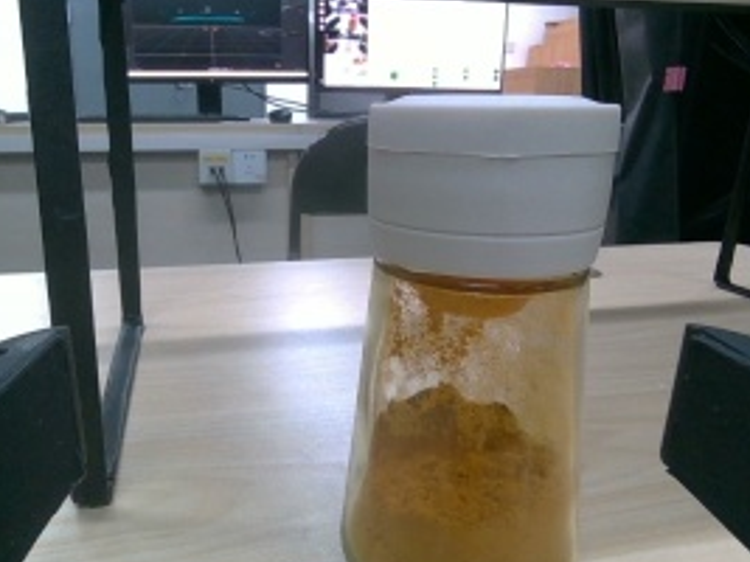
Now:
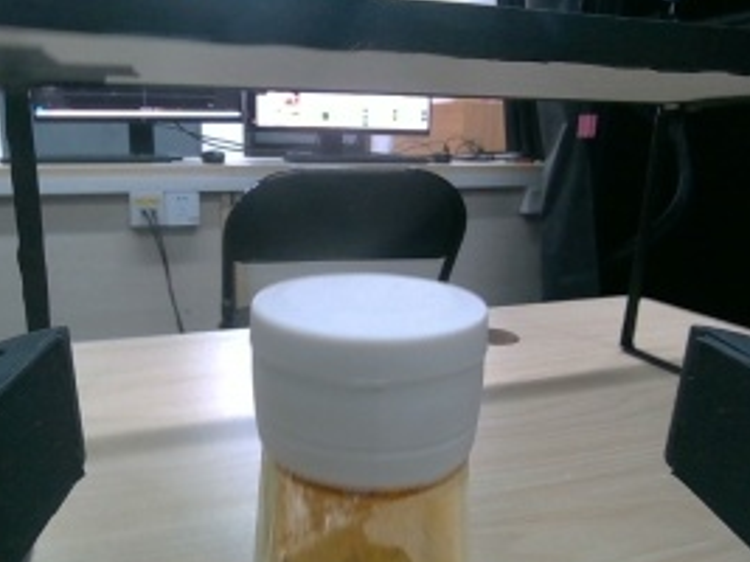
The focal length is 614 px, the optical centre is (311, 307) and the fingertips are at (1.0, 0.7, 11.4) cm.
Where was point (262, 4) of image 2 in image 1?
out of view
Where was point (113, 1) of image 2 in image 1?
out of view
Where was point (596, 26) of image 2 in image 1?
out of view
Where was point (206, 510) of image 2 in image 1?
[288, 399]
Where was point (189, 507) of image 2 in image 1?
[272, 396]
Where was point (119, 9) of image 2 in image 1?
out of view
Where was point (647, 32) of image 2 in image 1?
out of view
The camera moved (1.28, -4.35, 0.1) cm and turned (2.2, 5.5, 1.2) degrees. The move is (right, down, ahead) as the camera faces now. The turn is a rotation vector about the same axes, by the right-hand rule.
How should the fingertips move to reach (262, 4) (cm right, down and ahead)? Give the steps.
In image 1: out of view, so can't triangulate
Depth ≈ 19.6 cm
Right of the camera = (x - centre x) * depth / focal length = (262 - 311) * 19.6 / 614 = -1.6 cm
Down from the camera = (y - centre y) * depth / focal length = (4 - 307) * 19.6 / 614 = -9.7 cm
From the fingertips = (right, down, depth) - fingertips = (-1.6, -9.7, 19.6) - (1.0, 0.7, 11.4) = (-2.6, -10.4, 8.2) cm
Would closing now pinch that exact spot? no
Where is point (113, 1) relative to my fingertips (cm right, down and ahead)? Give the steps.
In image 1: out of view, so can't triangulate
Depth ≈ 18.7 cm
Right of the camera = (x - centre x) * depth / focal length = (113 - 311) * 18.7 / 614 = -6.0 cm
Down from the camera = (y - centre y) * depth / focal length = (1 - 307) * 18.7 / 614 = -9.3 cm
From the fingertips = (right, down, depth) - fingertips = (-6.0, -9.3, 18.7) - (1.0, 0.7, 11.4) = (-7.0, -10.0, 7.3) cm
Would closing now pinch that exact spot? no
